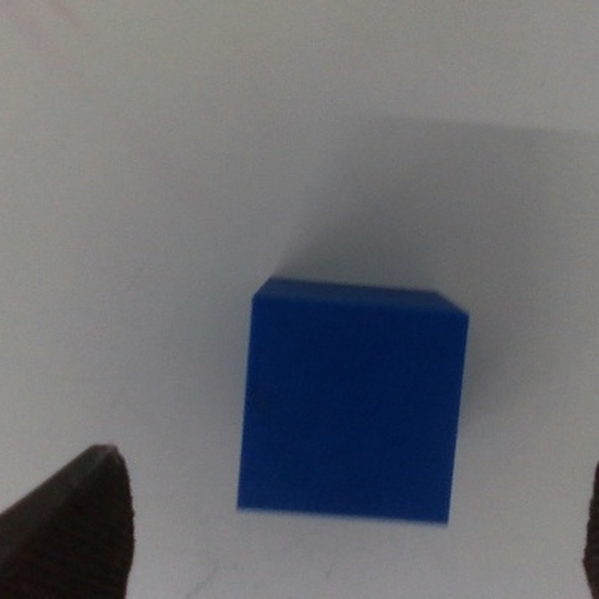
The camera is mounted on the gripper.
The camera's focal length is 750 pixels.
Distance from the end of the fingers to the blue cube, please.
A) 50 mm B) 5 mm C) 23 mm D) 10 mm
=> A
